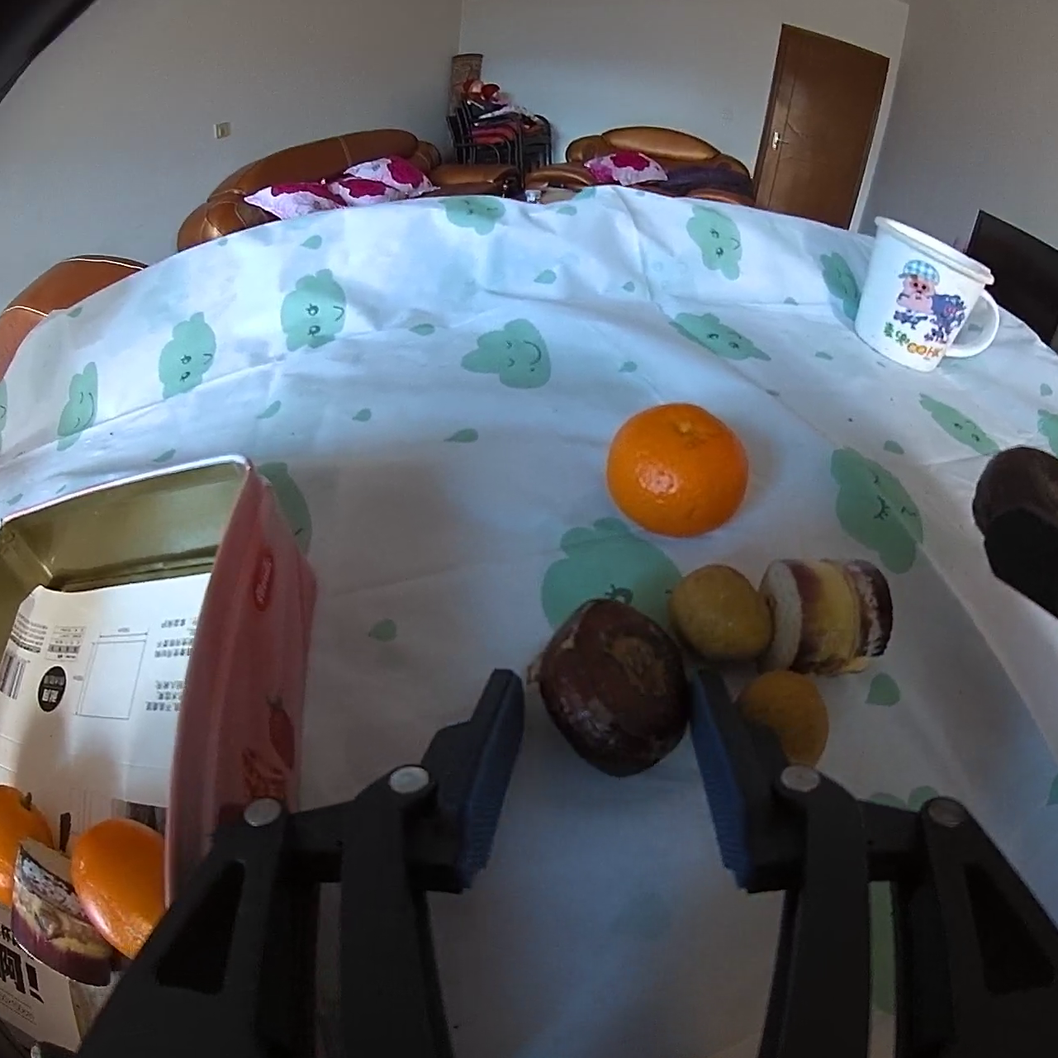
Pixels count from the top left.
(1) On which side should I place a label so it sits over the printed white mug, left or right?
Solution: right
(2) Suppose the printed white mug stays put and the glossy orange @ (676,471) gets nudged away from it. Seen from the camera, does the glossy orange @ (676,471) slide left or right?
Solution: left
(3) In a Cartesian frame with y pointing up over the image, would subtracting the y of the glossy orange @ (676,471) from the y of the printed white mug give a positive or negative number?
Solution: positive
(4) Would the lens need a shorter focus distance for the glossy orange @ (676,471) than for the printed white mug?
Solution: yes
